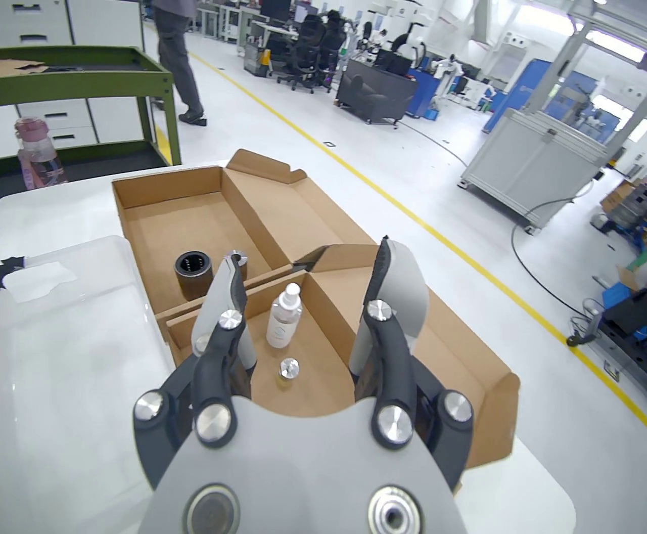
viewer distance to the spot at pixel (298,299) (cm): 29.6
extra camera distance the spot at pixel (345,199) compared to the spot at pixel (282,259) (cm): 143.0
depth at the spot at pixel (66,145) (cm): 140.2
